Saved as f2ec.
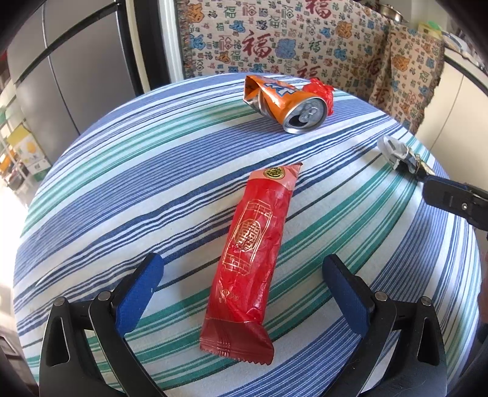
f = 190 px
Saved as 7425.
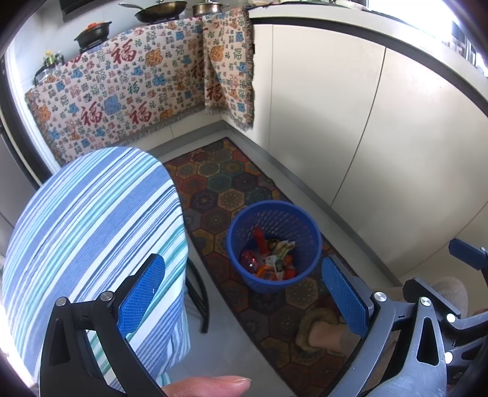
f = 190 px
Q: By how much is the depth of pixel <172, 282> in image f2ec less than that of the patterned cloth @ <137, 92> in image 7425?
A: 55.5 cm
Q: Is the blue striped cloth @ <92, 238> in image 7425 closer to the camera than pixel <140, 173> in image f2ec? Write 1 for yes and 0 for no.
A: 0
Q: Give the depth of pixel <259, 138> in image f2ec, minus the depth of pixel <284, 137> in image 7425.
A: -52.3 cm
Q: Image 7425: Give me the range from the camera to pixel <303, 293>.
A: 58.9 cm
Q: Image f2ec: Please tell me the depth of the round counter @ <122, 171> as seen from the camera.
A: 16.0 cm
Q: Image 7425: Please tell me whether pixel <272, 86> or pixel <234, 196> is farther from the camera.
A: pixel <234, 196>
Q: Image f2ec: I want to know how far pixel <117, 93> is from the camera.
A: 63.9 cm
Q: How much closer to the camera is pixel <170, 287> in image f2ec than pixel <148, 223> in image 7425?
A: 17.2 cm
